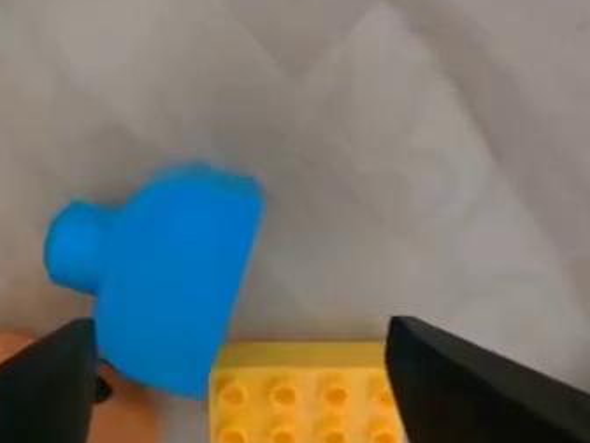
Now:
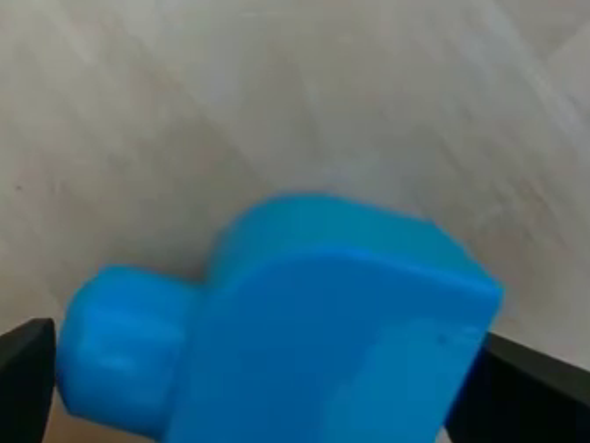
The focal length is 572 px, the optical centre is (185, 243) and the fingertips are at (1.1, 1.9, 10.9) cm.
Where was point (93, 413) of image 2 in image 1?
[63, 282]
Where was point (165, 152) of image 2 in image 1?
[100, 140]
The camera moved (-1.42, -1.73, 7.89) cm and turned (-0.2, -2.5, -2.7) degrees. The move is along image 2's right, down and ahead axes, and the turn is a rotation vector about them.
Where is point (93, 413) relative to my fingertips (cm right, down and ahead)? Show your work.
Same point in image 1: (63, 282)
Lens distortion: small
Corrected for the turn = (63, 282) rotated by (0.2, 2.5, 2.7) degrees = (87, 275)
Parallax in y = 275 - 413 = -138 px
Pixels from centre = 275 - 243 = 32 px
Depth = (focal length * move down - pixels from centre * move ahead) / parallax = (572 * (-1.73) - 32 * 7.89) / (-138) = (-989.56 - 252.48) / (-138) = -1242.04 / (-138) = 9.0 cm
Right of the camera = (x - centre x) * depth / focal length = (93 - 185) * 9.0 / 572 = -1.4 cm
Down from the camera = (y - centre y) * depth / focal length = (413 - 243) * 9.0 / 572 = 2.7 cm
From the fingertips = (right, down, depth) - fingertips = (-1.4, 2.7, 9.0) - (1.1, 1.9, 10.9) = (-2.5, 0.8, -1.9) cm
Would closing now pinch that exact spot? maybe
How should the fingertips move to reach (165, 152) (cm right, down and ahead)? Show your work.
Same point in image 1: (100, 140)
Lens distortion: small
Corrected for the turn = (100, 140) rotated by (0.2, 2.5, 2.7) degrees = (130, 135)
Parallax in x = 130 - 165 = -35 px
Pixels from centre = 130 - 185 = -55 px
Depth = (focal length * move right - pixels from centre * move ahead) / parallax = (572 * (-1.42) - (-55) * 7.89) / (-35) = (-812.24 - (-433.95)) / (-35) = -378.29 / (-35) = 10.8 cm
Right of the camera = (x - centre x) * depth / focal length = (165 - 185) * 10.8 / 572 = -0.4 cm
Down from the camera = (y - centre y) * depth / focal length = (152 - 243) * 10.8 / 572 = -1.7 cm
From the fingertips = (right, down, depth) - fingertips = (-0.4, -1.7, 10.8) - (1.1, 1.9, 10.9) = (-1.5, -3.6, -0.1) cm
Would closing now pinch that exact spot? no
